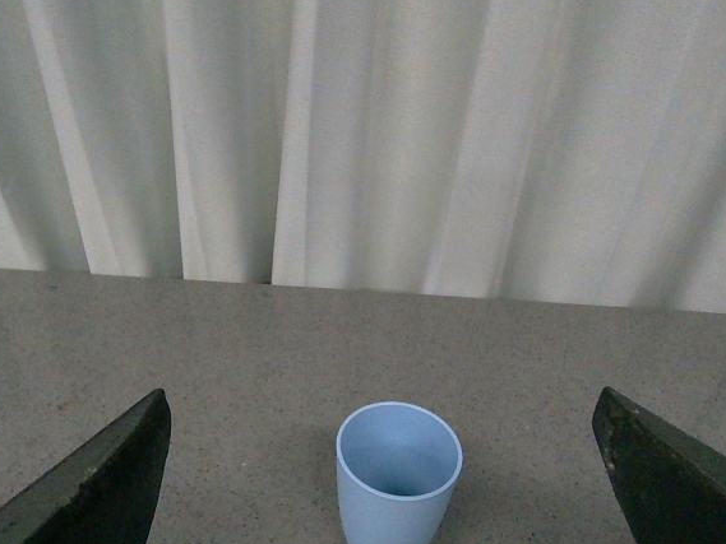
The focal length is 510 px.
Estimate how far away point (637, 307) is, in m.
0.678
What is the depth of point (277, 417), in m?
0.483
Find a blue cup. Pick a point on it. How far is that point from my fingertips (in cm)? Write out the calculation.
Where the fingertips would meet: at (373, 407), depth ≈ 10.2 cm
Blue cup: at (398, 451), depth ≈ 37.3 cm
Forward = object depth − fingertip depth = 37.3 − 10.2 = 27.1 cm
Right of the fingertips ≈ 4.2 cm
Down from the fingertips ≈ 9.0 cm
Distance = √(forward² + right² + down²) = √(27.1² + 4.2² + 9.0²) = 28.9 cm
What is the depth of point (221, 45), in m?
0.536
